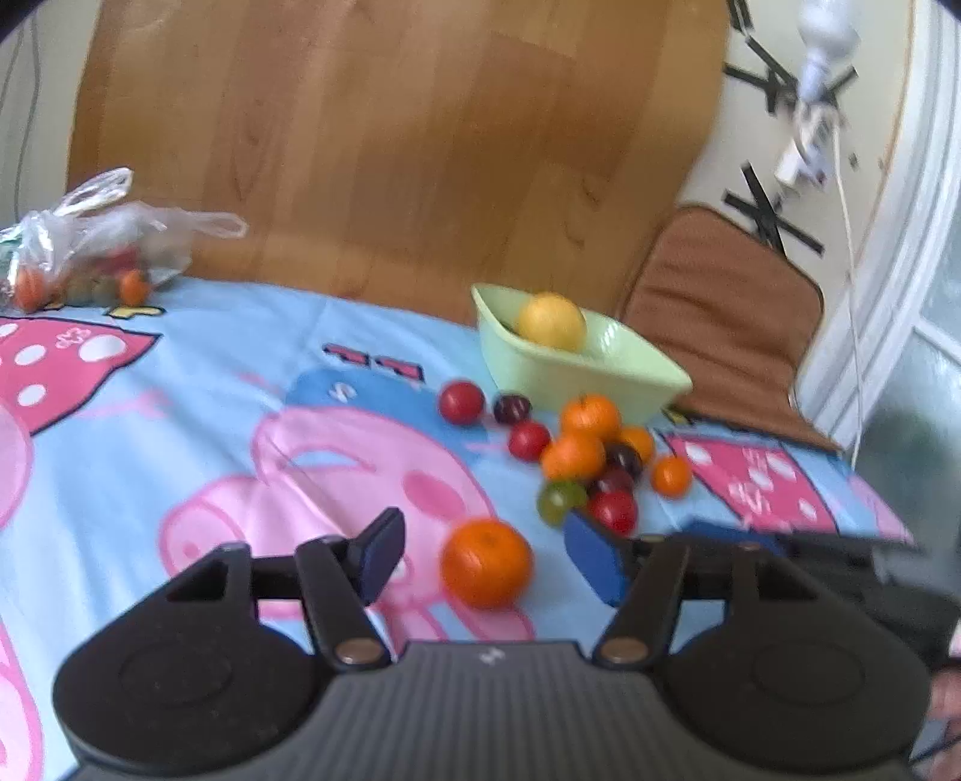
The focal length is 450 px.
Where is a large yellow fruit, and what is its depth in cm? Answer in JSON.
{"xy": [551, 320], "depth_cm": 38.6}
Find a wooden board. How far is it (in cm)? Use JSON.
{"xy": [391, 151], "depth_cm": 39.6}
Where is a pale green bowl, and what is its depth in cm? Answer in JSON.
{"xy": [637, 376], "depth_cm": 31.2}
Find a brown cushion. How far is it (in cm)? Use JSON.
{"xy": [721, 325], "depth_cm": 55.5}
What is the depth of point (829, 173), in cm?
39.9
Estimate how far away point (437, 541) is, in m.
0.198
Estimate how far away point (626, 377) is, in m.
0.312
